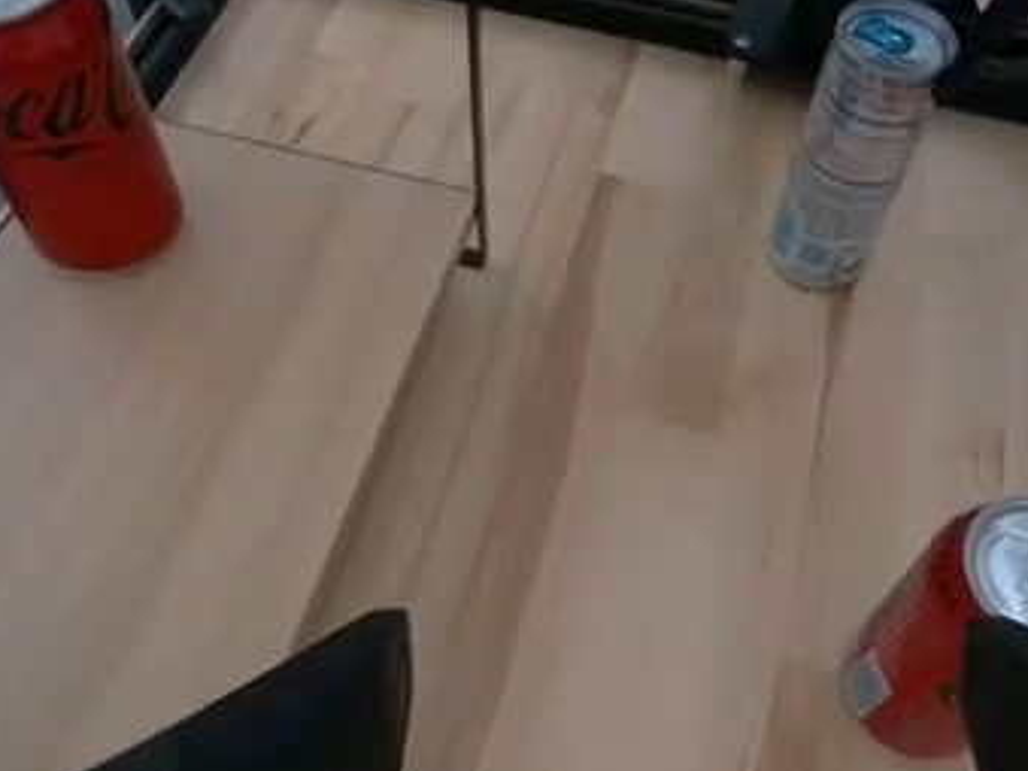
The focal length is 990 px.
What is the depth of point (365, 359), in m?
0.42
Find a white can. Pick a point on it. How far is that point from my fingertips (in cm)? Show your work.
Where the fingertips would meet: at (713, 670), depth ≈ 11.0 cm
White can: at (896, 44), depth ≈ 41.4 cm
Ahead = object depth − fingertip depth = 41.4 − 11.0 = 30.4 cm
Right of the fingertips ≈ 10.6 cm
Down from the fingertips ≈ -21.2 cm
Distance = √(ahead² + right² + down²) = √(30.4² + 10.6² + (-21.2)²) = 38.5 cm
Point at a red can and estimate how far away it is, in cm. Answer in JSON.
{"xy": [19, 50], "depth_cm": 33.4}
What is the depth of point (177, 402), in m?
0.40
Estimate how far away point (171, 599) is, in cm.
36.1
